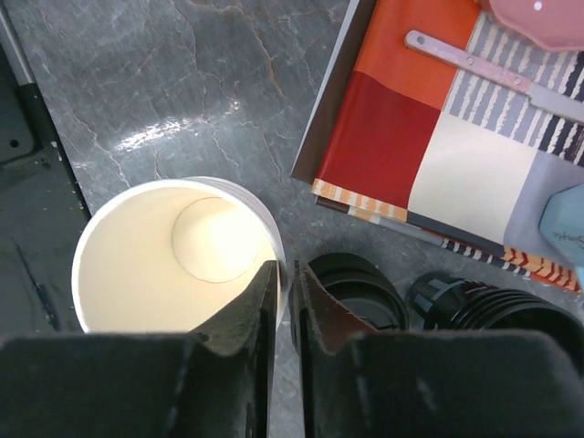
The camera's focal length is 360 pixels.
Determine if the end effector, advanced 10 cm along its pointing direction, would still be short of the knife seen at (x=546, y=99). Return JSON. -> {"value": true}
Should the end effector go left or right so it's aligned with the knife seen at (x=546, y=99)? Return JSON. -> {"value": "right"}
